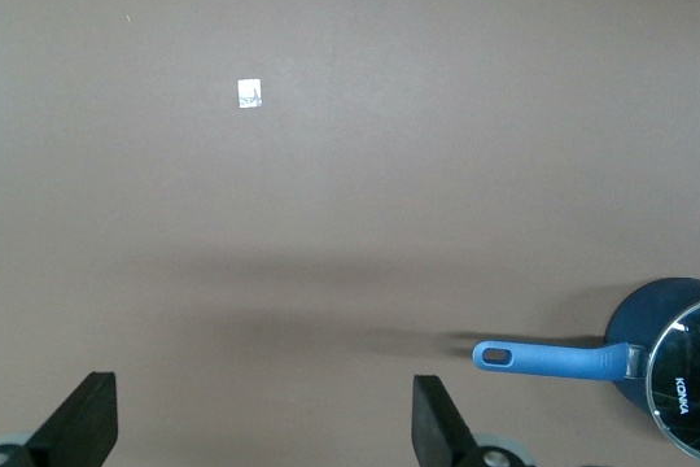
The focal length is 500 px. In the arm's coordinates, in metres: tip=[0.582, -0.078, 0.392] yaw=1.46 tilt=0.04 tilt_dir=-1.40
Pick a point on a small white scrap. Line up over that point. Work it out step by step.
Small white scrap: at (249, 92)
Where the gripper would land: (304, 214)
Gap right in the picture ~ -0.058 m
Gap up in the picture ~ 0.135 m
Picture right, in the arm's axes = (cos(yaw), sin(yaw)) = (cos(1.46), sin(1.46)) = (0.111, 0.994)
Picture up, in the arm's axes = (-sin(yaw), cos(yaw)) = (-0.994, 0.111)
Move = gap right * picture right + gap up * picture up = -0.058 * (0.111, 0.994) + 0.135 * (-0.994, 0.111) = (-0.141, -0.043) m
Goal = tip + move = (0.582, -0.078) + (-0.141, -0.043) = (0.441, -0.121) m
Distance to move = sqrt((-0.141)**2 + (-0.043)**2) = 0.147 m
Lined up to begin with (within 0.02 m)? 0.147 >= 0.02, so no
